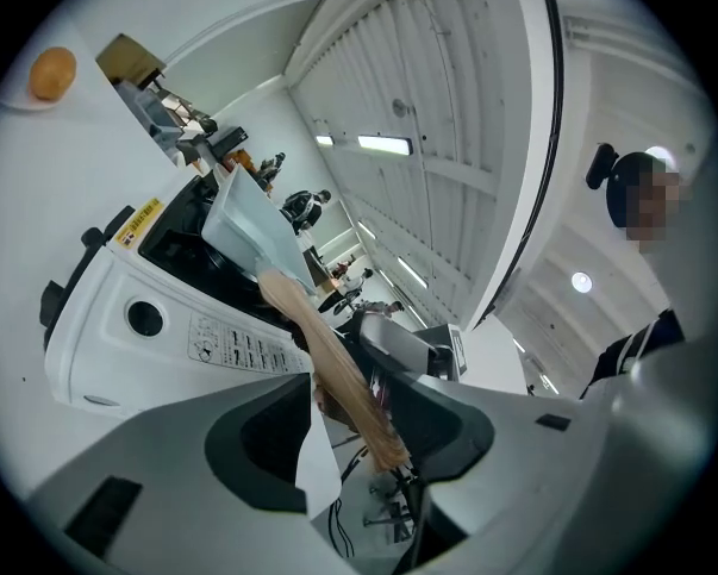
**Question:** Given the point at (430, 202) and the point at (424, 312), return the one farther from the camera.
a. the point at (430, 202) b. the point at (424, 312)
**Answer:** b.

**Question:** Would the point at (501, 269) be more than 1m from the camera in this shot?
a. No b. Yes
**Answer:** b.

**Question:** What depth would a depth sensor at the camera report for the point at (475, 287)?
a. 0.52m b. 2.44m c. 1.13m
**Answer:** b.

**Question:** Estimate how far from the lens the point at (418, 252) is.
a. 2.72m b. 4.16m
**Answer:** b.

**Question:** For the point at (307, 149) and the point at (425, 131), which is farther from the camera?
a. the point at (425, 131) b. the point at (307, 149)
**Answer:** b.

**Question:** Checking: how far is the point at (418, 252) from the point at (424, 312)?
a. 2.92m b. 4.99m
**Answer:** a.

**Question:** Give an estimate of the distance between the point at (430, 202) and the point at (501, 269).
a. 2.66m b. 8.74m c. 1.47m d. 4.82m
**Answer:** c.

